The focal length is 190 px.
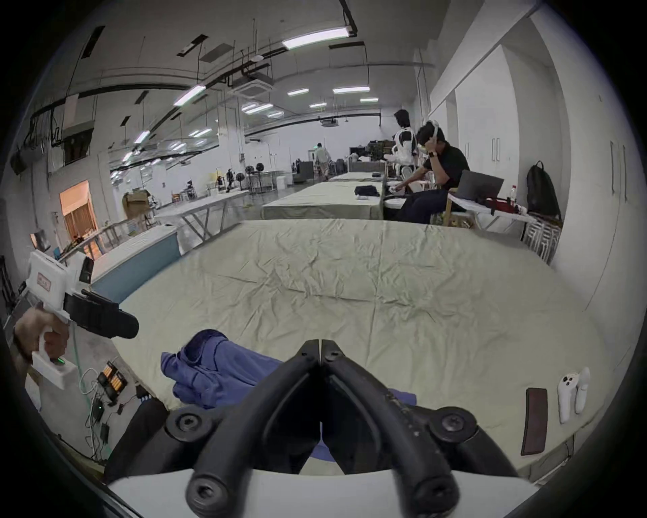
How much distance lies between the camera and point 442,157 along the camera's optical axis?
4.063ft

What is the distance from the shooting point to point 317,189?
8.145 feet

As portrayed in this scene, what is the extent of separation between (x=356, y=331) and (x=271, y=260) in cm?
47.0

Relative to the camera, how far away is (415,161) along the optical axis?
2.009 meters

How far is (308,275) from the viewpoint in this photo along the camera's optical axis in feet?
2.137

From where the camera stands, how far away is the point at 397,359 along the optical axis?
0.347 meters

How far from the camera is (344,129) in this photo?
6.930 m

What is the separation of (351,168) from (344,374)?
5.967 meters

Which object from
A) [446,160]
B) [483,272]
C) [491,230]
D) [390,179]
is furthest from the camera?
[390,179]

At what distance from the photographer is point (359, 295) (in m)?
0.540

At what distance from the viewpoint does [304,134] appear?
7209 millimetres

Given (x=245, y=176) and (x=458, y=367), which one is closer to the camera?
(x=458, y=367)

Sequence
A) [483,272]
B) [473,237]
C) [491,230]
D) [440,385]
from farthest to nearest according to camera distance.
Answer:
[491,230], [473,237], [483,272], [440,385]

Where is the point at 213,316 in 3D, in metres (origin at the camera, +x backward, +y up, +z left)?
(-0.489, -0.167, 0.325)

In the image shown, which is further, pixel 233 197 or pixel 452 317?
pixel 233 197

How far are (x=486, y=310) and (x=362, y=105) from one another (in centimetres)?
918.1

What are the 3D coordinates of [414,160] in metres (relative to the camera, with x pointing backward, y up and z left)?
(-1.997, 1.229, -1.128)

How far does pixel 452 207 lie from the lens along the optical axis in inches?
53.99

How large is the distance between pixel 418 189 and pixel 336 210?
133.6cm

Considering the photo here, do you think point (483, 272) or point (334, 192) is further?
point (334, 192)

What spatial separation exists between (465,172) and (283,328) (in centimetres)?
124.6

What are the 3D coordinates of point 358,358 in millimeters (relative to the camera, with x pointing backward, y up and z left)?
(-364, -207, -72)

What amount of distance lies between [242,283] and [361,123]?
8.561 meters
